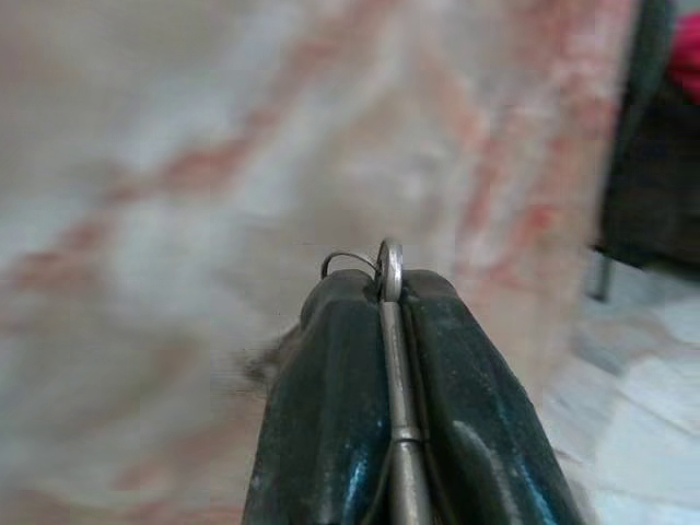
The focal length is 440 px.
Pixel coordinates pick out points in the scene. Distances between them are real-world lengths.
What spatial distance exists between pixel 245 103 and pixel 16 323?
0.372 ft

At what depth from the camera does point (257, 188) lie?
0.198m

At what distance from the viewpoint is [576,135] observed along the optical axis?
46.7 cm

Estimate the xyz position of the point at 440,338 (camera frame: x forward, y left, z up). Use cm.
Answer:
(6.5, -1.3, -1.2)

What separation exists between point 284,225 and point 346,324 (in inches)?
6.12

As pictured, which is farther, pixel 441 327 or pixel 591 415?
pixel 591 415

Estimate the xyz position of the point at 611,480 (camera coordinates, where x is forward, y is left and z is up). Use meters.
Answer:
(0.830, -0.487, -0.423)

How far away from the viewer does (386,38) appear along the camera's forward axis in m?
0.225

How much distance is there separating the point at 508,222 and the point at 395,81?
0.716 ft

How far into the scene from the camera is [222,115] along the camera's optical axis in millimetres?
175

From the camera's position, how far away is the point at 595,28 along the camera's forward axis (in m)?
0.412

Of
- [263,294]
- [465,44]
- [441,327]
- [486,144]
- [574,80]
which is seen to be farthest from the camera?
[574,80]

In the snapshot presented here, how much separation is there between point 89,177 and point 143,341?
7.0 centimetres

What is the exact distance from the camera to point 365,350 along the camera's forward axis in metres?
0.063

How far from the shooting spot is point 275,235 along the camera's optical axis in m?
0.214

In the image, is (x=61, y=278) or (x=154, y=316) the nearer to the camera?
(x=61, y=278)

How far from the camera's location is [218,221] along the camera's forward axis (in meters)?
0.189
